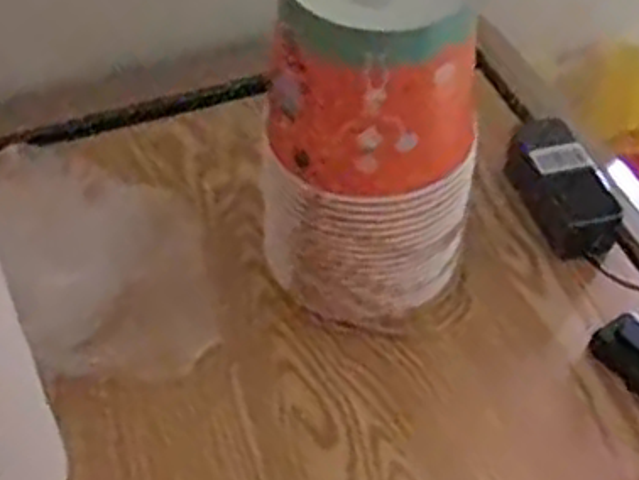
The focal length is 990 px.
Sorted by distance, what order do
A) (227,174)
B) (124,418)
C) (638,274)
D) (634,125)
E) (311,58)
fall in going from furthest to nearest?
(634,125)
(227,174)
(638,274)
(124,418)
(311,58)

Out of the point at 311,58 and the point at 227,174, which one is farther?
the point at 227,174

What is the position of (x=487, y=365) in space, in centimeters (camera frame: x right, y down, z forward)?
(13.1, 9.8, 76.0)

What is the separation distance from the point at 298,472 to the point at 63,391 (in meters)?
0.18

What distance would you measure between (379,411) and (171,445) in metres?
0.15

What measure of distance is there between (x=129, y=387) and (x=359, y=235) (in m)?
0.20

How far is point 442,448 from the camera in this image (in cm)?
71.5

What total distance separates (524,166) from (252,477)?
0.37 metres

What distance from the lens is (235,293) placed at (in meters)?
0.77

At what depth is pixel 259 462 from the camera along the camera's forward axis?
0.70 meters

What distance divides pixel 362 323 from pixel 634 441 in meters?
0.22

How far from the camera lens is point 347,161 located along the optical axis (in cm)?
67.5

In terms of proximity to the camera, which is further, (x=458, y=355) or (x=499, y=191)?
(x=499, y=191)

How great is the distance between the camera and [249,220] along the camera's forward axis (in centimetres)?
84.6

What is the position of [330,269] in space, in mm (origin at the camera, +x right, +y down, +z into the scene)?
(9, 22, 747)

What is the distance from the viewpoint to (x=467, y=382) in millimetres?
751

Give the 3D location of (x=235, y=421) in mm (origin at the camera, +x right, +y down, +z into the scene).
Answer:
(-60, 132, 715)

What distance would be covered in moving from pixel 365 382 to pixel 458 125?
20.9cm

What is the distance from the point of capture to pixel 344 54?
63.0 cm

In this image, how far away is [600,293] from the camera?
30.93 inches

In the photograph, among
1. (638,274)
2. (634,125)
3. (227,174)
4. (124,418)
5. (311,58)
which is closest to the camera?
(311,58)

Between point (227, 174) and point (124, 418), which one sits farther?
point (227, 174)

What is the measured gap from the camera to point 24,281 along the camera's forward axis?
72.3cm
